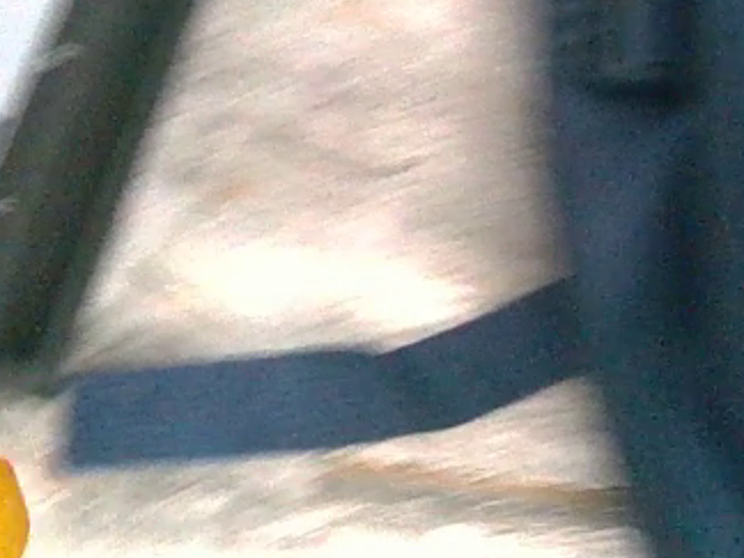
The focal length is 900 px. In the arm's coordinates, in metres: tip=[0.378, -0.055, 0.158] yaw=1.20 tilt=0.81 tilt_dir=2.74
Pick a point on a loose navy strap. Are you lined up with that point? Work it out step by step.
Loose navy strap: pixel (322, 398)
Where the gripper would land if lowered straight down: (453, 510)
Gap right in the picture ≈ -0.033 m
Gap up in the picture ≈ 0.026 m
Picture right, in the arm's axes = (cos(yaw), sin(yaw)) = (cos(1.20), sin(1.20)) = (0.362, 0.932)
Picture up, in the arm's axes = (-sin(yaw), cos(yaw)) = (-0.932, 0.362)
Move = gap right * picture right + gap up * picture up = -0.033 * (0.362, 0.932) + 0.026 * (-0.932, 0.362) = (-0.036, -0.021) m
Target = tip + move = (0.378, -0.055) + (-0.036, -0.021) = (0.342, -0.076) m
Length of the move = sqrt((-0.036)^2 + (-0.021)^2) = 0.042 m
Lined up (within 0.02 m)? 0.042 >= 0.02, so no
